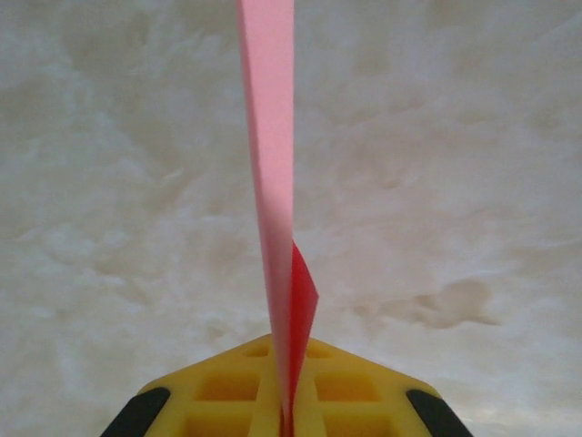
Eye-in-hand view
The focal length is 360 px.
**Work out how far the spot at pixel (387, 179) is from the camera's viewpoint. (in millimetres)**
209 mm.

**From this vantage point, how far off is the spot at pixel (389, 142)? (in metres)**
Around 0.208 m.

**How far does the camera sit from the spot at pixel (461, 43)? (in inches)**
It's about 7.8 in away.

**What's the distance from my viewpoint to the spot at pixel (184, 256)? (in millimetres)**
Approximately 239 mm.

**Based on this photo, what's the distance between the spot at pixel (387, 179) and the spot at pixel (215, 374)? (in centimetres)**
They're about 16.6 cm apart.

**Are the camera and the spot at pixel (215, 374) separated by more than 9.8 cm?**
no

